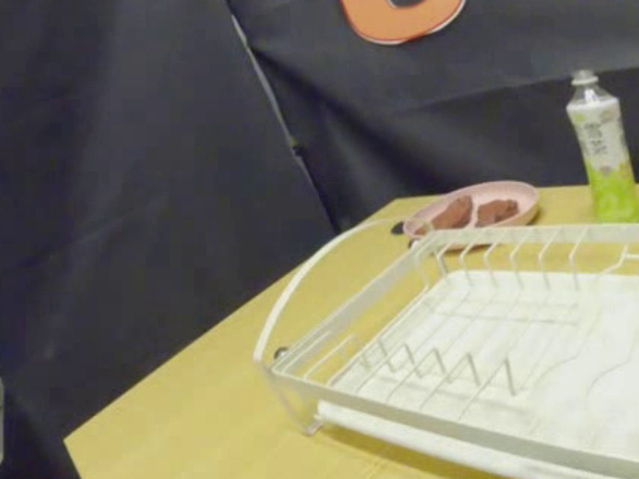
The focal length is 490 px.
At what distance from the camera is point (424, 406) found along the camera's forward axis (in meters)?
0.318

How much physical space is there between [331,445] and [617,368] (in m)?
0.218

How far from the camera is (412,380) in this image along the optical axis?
35.5cm

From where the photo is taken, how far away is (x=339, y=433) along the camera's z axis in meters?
0.338

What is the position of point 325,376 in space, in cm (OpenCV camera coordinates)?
(0.4, 13.6, 40.8)

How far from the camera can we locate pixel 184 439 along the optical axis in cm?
41.5

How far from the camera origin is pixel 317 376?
41.2 cm

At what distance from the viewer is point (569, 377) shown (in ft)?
0.931

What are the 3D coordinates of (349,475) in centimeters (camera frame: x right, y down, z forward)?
(1.7, 18.1, 29.0)

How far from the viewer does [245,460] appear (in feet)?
1.148

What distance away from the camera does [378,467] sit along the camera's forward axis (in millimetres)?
287

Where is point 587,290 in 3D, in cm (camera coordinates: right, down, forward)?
(22.6, 4.4, 36.5)

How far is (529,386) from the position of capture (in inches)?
11.54
